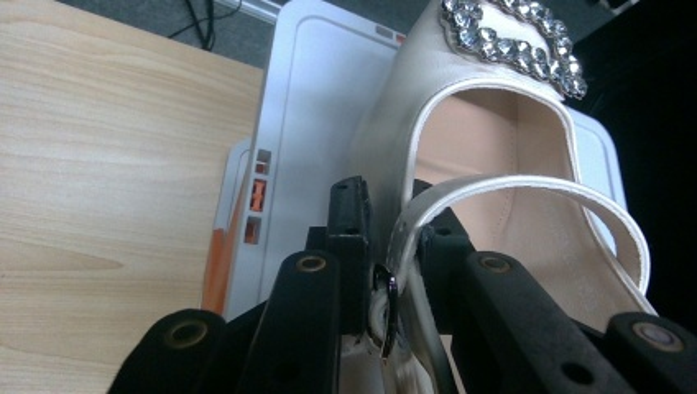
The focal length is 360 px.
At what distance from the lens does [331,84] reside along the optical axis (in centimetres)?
16.2

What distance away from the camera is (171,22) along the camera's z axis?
97.6 centimetres

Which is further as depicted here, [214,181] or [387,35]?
[214,181]

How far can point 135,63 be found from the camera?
0.294m

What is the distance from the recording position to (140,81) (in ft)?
0.957

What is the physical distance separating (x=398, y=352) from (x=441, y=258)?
23 millimetres

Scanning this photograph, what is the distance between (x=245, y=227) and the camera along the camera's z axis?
0.414 feet

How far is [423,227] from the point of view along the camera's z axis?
3.38 inches

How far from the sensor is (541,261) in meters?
0.153

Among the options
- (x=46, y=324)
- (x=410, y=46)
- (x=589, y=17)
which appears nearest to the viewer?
(x=410, y=46)

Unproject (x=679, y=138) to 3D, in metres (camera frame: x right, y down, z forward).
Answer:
(0.840, -0.149, 0.899)

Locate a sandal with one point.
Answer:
[495,197]

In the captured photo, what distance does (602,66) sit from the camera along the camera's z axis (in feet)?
3.603

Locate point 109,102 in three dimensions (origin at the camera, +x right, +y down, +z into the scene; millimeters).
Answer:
(-187, -74, 277)

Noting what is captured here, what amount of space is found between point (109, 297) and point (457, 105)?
0.255m

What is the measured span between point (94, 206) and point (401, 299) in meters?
0.261

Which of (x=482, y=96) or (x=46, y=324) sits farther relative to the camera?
(x=46, y=324)

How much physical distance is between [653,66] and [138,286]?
1.284 metres
